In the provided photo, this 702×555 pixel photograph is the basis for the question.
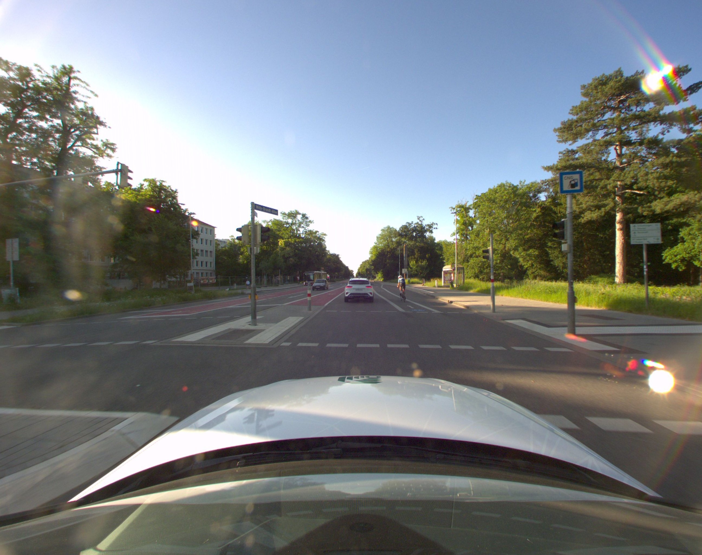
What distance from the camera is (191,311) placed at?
13575mm

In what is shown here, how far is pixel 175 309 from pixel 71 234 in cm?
1174

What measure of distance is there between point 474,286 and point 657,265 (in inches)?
1382

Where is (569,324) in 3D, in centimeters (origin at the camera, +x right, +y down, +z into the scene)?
(667, 150, 820)

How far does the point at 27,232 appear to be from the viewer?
17.3 m

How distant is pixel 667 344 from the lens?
5675 mm

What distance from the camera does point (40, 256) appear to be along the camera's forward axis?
1783 cm

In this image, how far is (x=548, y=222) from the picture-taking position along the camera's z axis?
172 feet

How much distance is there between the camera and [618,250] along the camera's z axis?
33229mm

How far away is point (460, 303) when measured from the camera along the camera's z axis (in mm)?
14358

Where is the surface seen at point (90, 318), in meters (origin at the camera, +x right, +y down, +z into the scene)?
(-13.63, 2.16, 13.47)

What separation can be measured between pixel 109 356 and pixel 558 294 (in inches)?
737

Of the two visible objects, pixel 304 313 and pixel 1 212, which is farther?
pixel 1 212

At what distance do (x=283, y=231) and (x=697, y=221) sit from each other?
7263 centimetres

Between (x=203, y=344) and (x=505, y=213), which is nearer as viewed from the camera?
(x=203, y=344)

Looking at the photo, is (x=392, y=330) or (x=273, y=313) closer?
(x=392, y=330)

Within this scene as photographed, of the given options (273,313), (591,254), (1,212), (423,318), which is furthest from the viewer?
(591,254)

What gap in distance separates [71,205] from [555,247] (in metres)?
59.1

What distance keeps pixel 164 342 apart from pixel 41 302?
1791cm

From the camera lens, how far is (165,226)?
27213 mm

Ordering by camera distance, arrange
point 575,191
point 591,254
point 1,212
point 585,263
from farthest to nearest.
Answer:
point 585,263
point 591,254
point 1,212
point 575,191

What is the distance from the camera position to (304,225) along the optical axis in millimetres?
76087

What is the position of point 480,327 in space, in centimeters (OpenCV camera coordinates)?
(383, 156, 808)
